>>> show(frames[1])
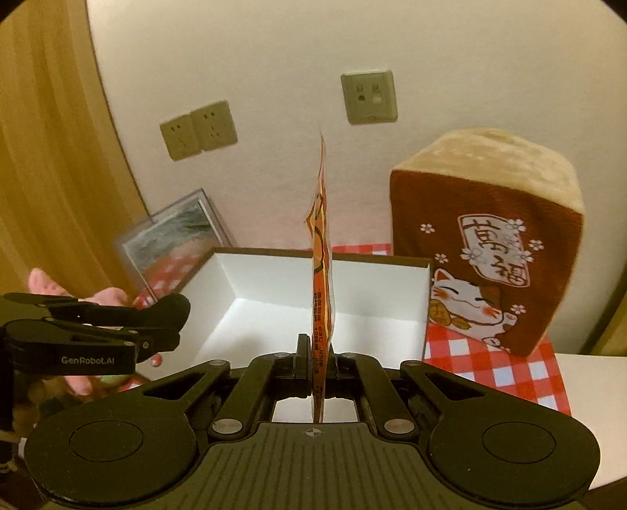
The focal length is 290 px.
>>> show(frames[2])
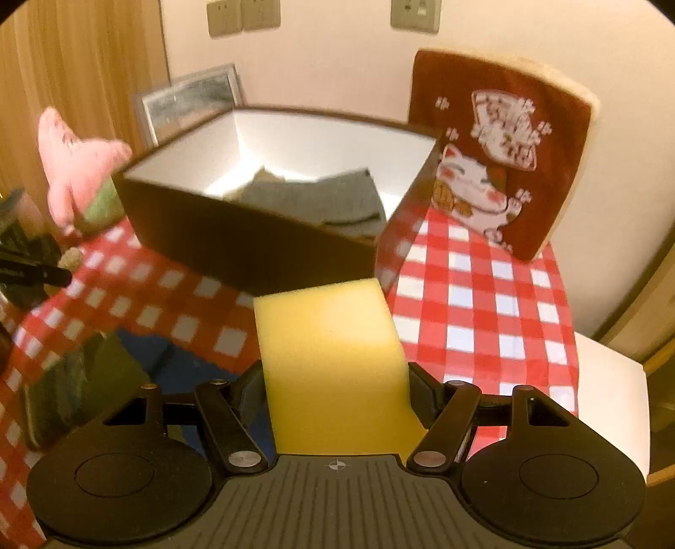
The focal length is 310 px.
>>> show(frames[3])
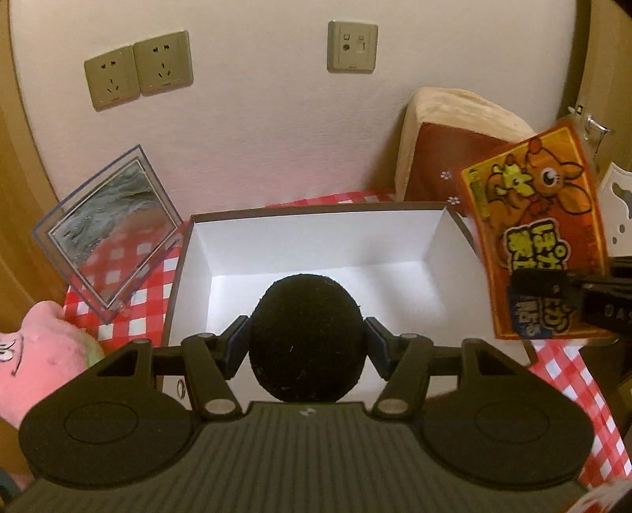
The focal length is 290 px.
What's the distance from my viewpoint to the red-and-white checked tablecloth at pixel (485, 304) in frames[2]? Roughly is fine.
31 cm

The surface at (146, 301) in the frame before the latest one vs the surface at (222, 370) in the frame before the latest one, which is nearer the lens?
the surface at (222, 370) in the frame before the latest one

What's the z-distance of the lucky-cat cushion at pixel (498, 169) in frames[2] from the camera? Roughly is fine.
32 cm

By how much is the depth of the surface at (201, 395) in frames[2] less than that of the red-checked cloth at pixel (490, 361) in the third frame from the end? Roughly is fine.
24 cm

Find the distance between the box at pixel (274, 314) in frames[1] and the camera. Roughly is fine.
48 cm

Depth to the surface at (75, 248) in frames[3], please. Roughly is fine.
30 cm

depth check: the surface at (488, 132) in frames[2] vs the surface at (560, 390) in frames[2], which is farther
the surface at (488, 132) in frames[2]

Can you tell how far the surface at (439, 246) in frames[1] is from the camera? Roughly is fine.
32 cm

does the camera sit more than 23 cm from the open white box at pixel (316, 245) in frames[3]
yep

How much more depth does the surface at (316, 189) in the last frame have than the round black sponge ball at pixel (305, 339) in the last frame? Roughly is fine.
45 cm

